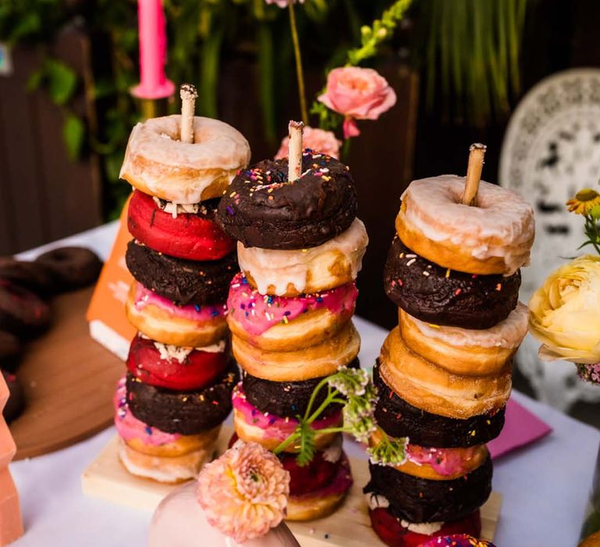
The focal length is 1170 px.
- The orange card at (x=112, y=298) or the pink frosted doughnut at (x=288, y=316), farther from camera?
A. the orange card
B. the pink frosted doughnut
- A
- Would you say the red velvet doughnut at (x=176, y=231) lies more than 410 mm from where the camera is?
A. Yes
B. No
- A
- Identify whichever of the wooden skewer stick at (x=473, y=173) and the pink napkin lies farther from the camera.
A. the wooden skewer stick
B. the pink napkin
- B
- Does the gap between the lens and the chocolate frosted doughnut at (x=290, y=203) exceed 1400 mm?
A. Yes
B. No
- B
